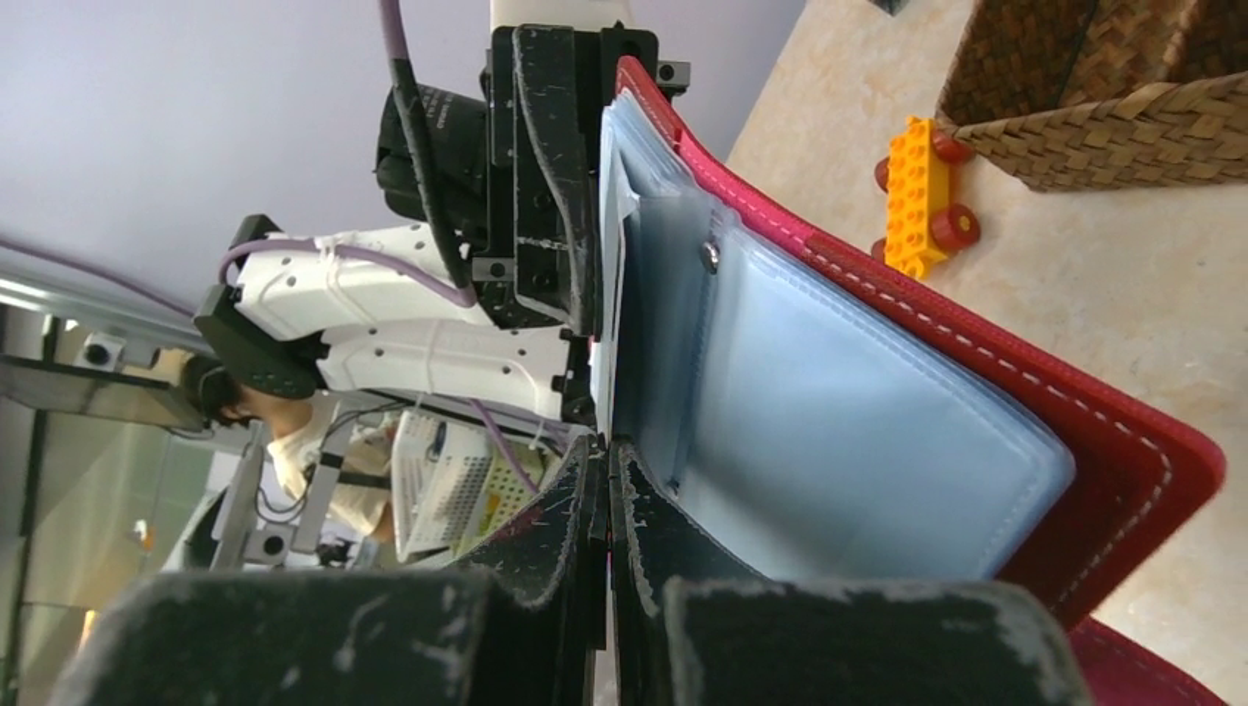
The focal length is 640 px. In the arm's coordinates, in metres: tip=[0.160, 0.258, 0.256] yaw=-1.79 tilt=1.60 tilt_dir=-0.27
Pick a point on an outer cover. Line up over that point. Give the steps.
Outer cover: at (1150, 464)
Spot straight below the gripper: (1184, 631)
Gap right in the image ≈ 0.085 m (measured in the arm's xy plane; from this camera angle, the point appears left of the landing spot)
Gap up in the image ≈ -0.048 m (measured in the arm's xy plane; from this camera angle, the point appears above the landing spot)
Image right, in the arm's axes = (cos(yaw), sin(yaw)) = (cos(-1.79), sin(-1.79)) = (-0.217, -0.976)
Image up, in the arm's axes = (-sin(yaw), cos(yaw)) = (0.976, -0.217)
Move = gap right × image right + gap up × image up = 0.085 × (-0.217, -0.976) + (-0.048) × (0.976, -0.217) = (-0.065, -0.073) m
New position = tip + move = (0.160, 0.258) + (-0.065, -0.073) = (0.095, 0.185) m
Distance to move = √((-0.065)² + (-0.073)²) = 0.098 m
Lined up before moving (within 0.02 m)? 0.098 ≥ 0.02, so no
